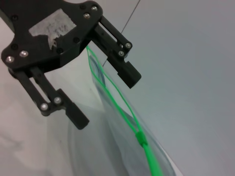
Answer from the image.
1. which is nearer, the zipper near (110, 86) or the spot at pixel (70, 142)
the spot at pixel (70, 142)
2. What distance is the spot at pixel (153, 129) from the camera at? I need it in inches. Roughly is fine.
19 in
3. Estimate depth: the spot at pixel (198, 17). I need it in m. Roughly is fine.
0.40 m
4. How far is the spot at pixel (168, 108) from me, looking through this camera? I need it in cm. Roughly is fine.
46 cm
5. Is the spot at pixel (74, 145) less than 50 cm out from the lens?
yep
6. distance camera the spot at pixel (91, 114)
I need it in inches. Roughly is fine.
16 in
